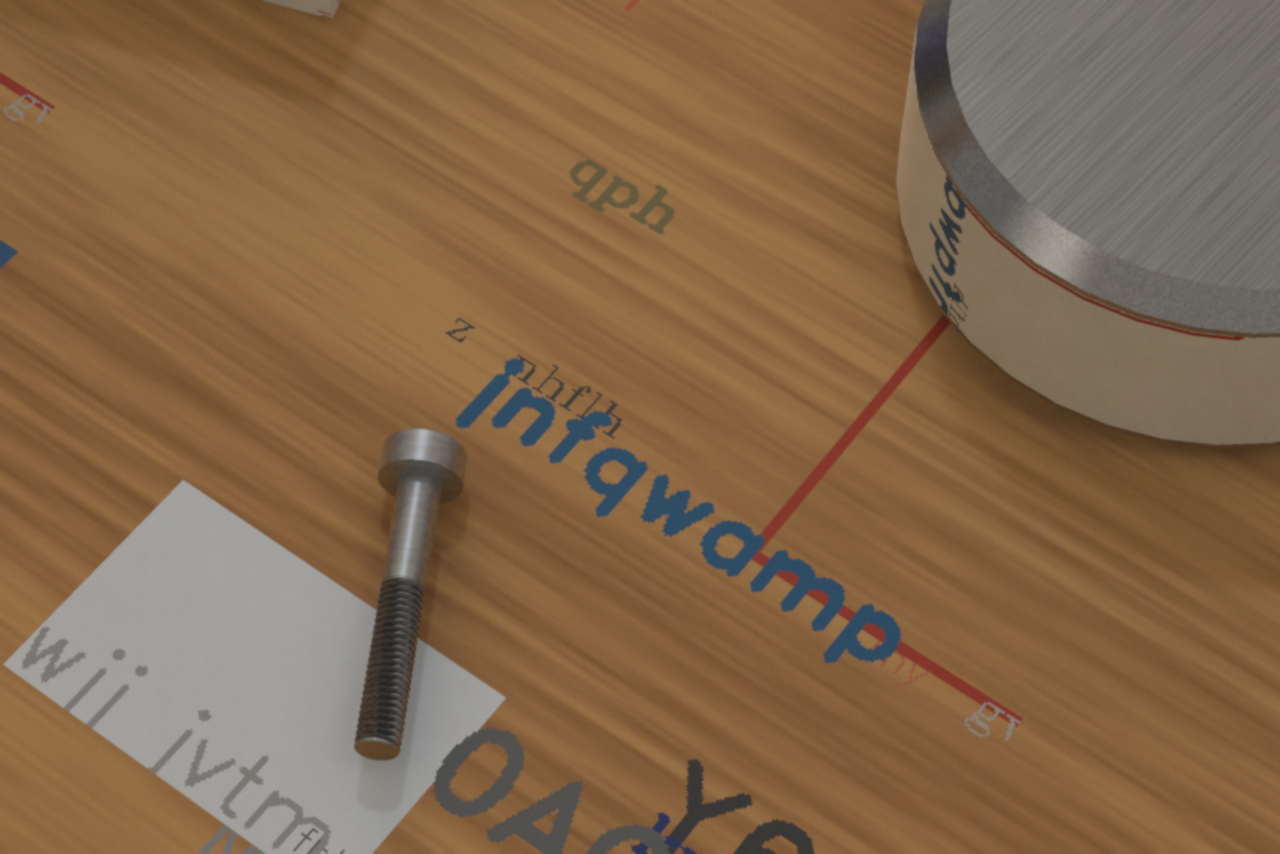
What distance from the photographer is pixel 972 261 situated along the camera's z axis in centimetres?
38.0

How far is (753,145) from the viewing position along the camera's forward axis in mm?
417

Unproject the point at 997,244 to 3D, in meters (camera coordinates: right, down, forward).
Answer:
(0.047, -0.024, 0.372)

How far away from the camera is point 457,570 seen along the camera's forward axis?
378 millimetres

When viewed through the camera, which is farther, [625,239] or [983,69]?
[625,239]

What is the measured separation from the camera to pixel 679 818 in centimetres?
35.8

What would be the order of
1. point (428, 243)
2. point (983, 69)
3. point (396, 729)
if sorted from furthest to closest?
point (428, 243) > point (983, 69) > point (396, 729)

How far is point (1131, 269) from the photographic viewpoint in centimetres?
36.3

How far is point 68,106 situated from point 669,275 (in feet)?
0.305

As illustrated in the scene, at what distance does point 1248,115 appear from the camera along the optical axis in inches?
14.80

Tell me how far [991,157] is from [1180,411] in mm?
42

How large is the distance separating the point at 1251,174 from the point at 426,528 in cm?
11.7

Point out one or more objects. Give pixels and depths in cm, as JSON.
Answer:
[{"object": "bolt", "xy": [418, 493], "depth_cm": 37.4}]

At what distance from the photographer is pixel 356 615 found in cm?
37.4

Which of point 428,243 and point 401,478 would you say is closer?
point 401,478

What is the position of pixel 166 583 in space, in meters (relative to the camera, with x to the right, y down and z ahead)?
(-0.062, 0.021, 0.376)

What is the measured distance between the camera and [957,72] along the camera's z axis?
0.379 meters

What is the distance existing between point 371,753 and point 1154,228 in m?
0.120
